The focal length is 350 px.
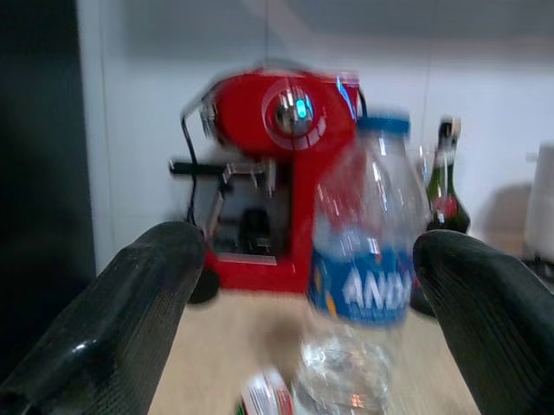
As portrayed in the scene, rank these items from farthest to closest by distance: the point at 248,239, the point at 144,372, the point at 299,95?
1. the point at 248,239
2. the point at 299,95
3. the point at 144,372

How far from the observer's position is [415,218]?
0.191 metres

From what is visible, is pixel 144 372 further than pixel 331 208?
No

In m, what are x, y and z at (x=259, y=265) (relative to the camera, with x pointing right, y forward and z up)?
(-0.027, 0.457, -0.075)

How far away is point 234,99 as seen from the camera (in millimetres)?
418

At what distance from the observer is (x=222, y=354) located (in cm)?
32.6

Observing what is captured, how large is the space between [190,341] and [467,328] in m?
0.314

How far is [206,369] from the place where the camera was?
0.996 ft

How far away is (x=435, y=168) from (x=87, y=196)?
58.6cm

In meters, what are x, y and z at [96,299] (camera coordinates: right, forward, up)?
(-0.032, 0.061, -0.016)

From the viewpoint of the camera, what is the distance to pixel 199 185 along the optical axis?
638 millimetres

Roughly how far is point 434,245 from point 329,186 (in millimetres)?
111

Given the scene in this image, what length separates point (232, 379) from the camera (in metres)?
0.293

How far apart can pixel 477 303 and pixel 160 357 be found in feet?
0.220

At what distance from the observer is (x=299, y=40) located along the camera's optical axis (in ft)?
1.965

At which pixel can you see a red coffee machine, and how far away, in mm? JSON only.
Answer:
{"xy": [273, 173], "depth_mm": 495}

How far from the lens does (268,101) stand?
410mm

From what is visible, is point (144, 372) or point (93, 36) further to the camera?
point (93, 36)
